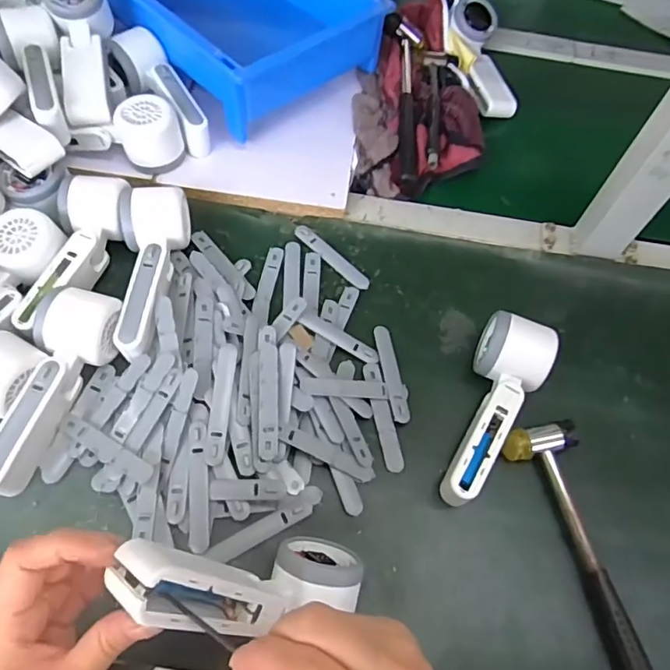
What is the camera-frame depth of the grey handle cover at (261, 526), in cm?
39.3
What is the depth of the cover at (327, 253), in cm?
51.1
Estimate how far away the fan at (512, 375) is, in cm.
42.5
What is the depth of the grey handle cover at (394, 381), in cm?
45.6
